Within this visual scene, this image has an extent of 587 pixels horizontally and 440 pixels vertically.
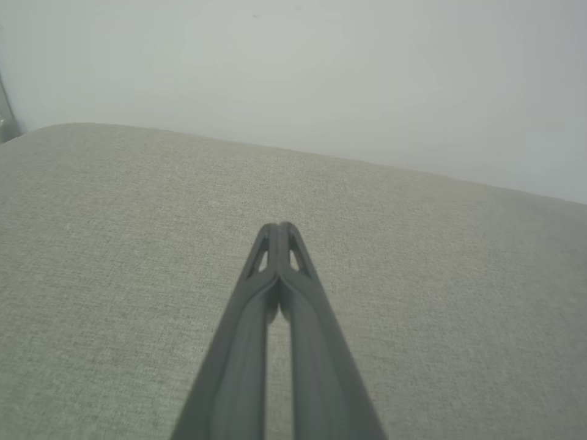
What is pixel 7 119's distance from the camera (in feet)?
2.173

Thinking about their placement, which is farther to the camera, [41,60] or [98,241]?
[41,60]

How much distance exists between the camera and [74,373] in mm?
170

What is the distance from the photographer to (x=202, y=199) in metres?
0.311

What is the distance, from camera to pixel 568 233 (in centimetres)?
38.0

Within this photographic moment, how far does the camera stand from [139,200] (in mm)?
294

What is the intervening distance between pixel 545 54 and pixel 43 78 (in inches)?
40.17

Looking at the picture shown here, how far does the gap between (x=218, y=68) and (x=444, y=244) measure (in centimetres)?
52.3

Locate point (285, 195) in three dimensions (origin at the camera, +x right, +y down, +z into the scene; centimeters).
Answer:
(-0.8, -2.9, 34.3)

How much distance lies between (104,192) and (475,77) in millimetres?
655

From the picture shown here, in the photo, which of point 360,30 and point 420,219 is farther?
point 360,30

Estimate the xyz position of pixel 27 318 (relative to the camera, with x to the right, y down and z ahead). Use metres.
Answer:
(-0.172, 0.064, 0.187)

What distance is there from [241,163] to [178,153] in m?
0.085

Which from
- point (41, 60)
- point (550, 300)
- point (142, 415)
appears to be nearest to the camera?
point (142, 415)

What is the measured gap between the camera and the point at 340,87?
588 millimetres

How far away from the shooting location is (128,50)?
1.875 ft

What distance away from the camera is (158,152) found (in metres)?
0.389

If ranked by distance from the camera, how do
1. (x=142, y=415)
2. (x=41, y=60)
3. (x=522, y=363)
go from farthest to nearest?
1. (x=41, y=60)
2. (x=522, y=363)
3. (x=142, y=415)

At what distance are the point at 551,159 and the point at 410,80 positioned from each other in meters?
0.388

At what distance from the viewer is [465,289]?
26.7 centimetres

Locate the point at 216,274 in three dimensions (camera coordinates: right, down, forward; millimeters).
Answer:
(-60, 43, 235)

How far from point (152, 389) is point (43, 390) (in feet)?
0.195

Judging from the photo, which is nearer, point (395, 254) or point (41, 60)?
point (395, 254)
